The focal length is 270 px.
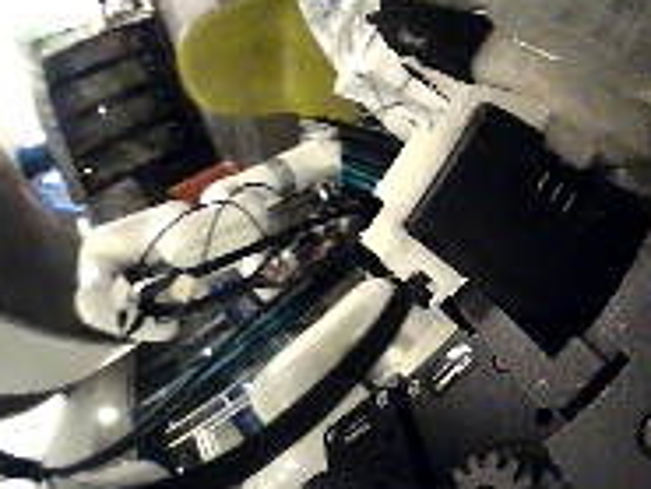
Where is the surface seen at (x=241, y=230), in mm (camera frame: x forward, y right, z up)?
(504, -162, 25)

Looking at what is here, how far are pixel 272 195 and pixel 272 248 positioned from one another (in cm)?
15.4

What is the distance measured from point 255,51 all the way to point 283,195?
0.615m

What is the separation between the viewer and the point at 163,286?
1.124 ft

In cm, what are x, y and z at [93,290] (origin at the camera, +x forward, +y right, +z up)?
(35.1, -37.7, -8.8)

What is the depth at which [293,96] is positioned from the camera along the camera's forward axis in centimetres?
96.4

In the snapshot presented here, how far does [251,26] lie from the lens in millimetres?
694

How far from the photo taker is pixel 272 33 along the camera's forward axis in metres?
0.749

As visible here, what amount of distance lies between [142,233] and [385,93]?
45.1 centimetres

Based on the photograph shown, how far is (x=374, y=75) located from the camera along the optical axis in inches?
8.29

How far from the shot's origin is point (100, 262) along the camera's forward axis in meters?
0.395

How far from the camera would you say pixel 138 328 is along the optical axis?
0.387 metres

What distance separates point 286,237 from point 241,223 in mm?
94

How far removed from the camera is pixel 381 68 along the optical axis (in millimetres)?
203

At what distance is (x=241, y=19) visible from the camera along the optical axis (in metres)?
0.655

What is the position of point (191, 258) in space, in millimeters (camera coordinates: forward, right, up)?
(436, -230, -29)

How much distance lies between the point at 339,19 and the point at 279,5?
0.590m
